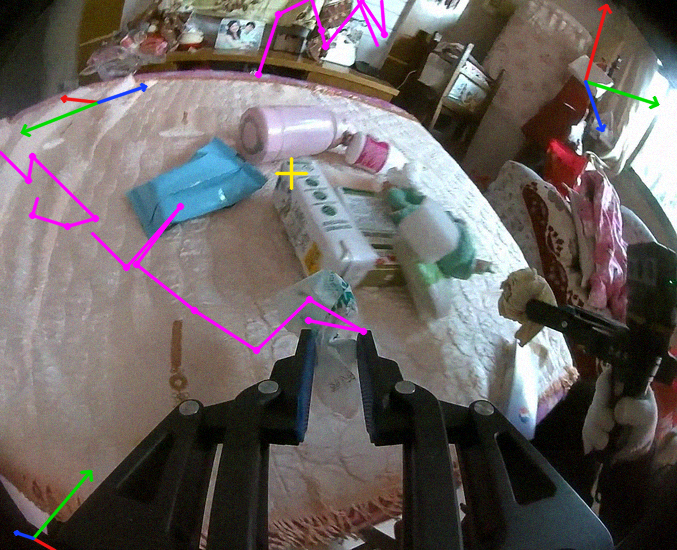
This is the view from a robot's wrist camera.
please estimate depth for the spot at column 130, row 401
roughly 112 mm
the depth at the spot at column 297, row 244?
roughly 203 mm
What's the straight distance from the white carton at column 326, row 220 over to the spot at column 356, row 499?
roughly 195 mm
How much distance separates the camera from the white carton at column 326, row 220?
roughly 181 mm
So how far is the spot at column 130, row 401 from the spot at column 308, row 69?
roughly 1486 mm
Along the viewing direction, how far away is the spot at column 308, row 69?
roughly 1040 mm
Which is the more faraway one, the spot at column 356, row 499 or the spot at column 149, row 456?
the spot at column 356, row 499
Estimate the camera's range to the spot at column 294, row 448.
roughly 135 mm
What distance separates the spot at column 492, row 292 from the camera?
roughly 292 mm
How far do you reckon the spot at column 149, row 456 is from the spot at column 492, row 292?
roughly 355 mm
